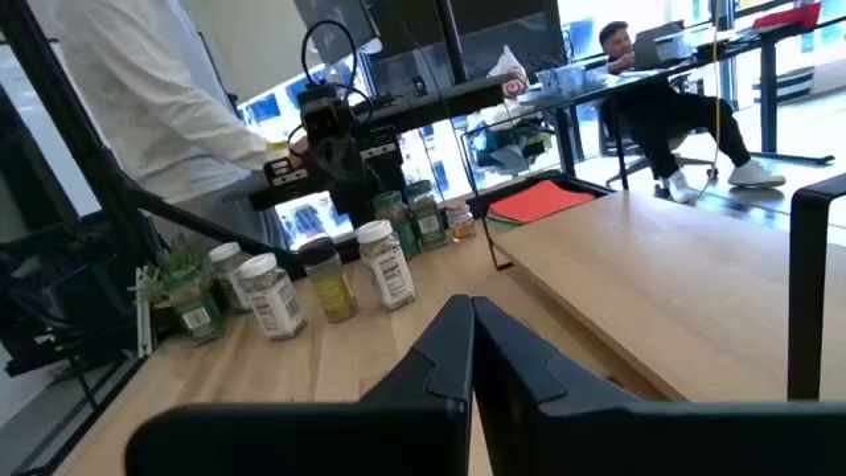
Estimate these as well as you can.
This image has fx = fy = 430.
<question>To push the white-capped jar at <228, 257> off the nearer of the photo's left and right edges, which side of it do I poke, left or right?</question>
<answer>right</answer>
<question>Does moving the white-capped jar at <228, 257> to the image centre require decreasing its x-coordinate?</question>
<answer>no</answer>
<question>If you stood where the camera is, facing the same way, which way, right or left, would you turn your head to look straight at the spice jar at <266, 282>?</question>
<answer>left</answer>
